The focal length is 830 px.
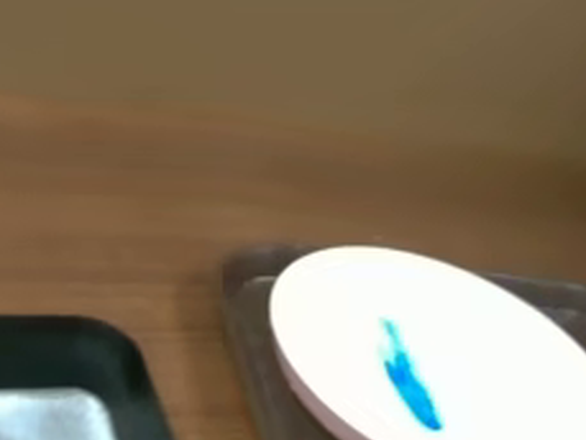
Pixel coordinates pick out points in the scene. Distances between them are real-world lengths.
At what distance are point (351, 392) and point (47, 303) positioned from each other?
6.12 inches

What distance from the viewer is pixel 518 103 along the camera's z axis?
78.7 centimetres

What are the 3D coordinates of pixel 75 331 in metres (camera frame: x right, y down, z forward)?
(-0.089, 0.045, 0.334)

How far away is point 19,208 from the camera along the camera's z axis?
47.0cm

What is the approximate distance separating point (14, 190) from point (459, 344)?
27.4 centimetres

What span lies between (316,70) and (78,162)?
23.3cm

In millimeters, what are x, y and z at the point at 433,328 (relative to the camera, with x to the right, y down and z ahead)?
(79, 62, 481)

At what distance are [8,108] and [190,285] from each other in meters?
0.225

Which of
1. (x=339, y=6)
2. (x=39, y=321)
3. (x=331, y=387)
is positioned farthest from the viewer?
(x=339, y=6)

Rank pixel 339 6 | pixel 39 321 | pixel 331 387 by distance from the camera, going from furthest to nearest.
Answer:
pixel 339 6
pixel 331 387
pixel 39 321

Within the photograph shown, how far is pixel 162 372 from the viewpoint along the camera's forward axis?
38.7 centimetres

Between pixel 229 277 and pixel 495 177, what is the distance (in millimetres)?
356

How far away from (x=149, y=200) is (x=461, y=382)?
0.720 feet

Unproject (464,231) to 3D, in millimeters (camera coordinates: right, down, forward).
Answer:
(125, 8, 622)

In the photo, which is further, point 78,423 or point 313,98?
point 313,98

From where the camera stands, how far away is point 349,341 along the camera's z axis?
44.2 cm

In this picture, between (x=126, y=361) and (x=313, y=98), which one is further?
(x=313, y=98)

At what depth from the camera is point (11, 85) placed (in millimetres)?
600

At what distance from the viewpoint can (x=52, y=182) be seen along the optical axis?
50.9 cm

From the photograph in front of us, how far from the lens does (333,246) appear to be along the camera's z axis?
54.2cm

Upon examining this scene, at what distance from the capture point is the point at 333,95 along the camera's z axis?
70.8 centimetres

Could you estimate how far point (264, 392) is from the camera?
1.291 feet

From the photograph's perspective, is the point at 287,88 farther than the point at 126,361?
Yes
